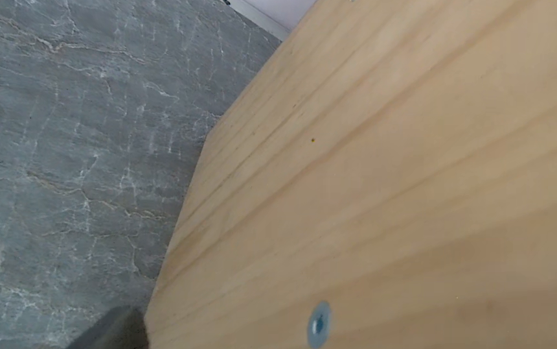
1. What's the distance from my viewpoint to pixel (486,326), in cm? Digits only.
7.2
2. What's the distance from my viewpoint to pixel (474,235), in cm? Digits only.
8.0
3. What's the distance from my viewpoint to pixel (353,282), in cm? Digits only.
11.1
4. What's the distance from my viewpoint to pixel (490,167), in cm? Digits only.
8.0
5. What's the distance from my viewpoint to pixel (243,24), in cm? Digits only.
42.5
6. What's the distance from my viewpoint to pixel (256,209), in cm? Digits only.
19.4
